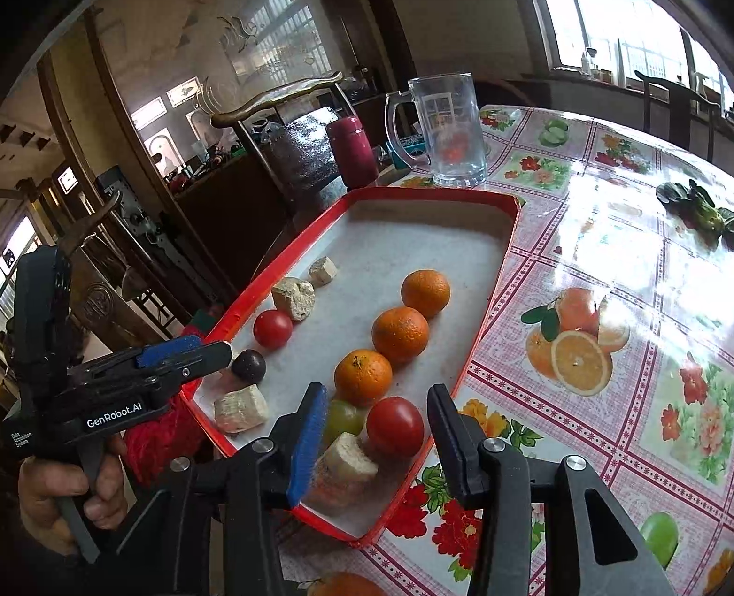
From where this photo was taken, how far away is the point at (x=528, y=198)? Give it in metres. 0.287 m
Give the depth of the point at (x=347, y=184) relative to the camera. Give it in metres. 0.520 m
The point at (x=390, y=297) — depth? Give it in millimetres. 236 mm
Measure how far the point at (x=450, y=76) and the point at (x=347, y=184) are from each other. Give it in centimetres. 30.1 cm
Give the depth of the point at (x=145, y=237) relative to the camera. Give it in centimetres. 87.0 cm
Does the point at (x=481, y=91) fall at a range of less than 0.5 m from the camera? no
